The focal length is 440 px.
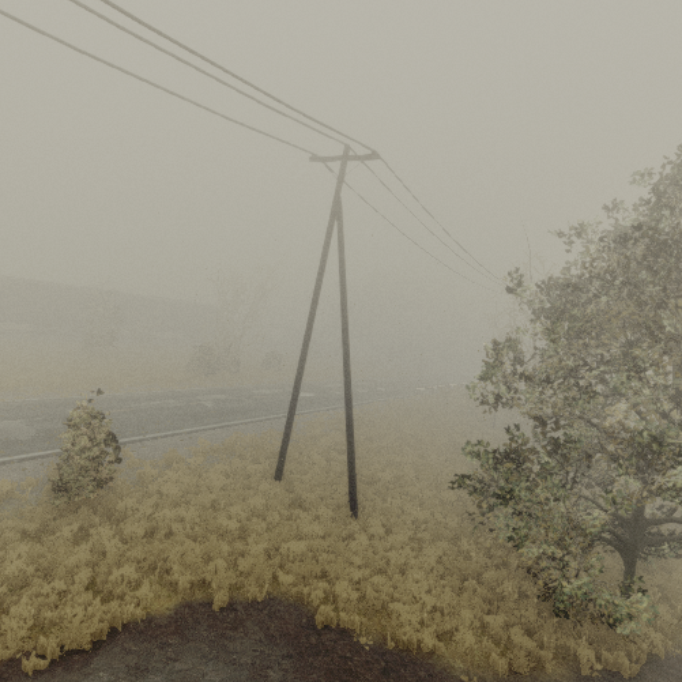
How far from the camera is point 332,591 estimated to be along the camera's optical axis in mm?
10282

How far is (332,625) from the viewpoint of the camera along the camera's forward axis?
9379mm

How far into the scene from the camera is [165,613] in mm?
8847

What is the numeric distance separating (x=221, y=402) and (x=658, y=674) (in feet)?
73.1

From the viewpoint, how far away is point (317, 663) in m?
8.31

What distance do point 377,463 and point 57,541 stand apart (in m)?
13.4

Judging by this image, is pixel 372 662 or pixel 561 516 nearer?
pixel 372 662

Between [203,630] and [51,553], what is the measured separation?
157 inches

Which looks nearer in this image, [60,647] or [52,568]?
[60,647]

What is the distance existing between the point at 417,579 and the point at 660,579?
313 inches

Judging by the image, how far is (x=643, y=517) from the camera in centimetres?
1133

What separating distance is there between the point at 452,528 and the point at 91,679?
1100cm

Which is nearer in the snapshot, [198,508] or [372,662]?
[372,662]

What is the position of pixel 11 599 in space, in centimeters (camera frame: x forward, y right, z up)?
(817, -662, -521)

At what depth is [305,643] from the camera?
878 cm

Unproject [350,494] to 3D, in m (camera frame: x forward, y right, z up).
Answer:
(14.03, 0.28, -5.08)

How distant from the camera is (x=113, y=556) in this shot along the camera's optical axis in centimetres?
953

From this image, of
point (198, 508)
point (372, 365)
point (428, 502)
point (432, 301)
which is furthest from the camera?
point (432, 301)

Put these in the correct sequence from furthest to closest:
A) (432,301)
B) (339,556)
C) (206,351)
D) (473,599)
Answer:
(432,301), (206,351), (339,556), (473,599)
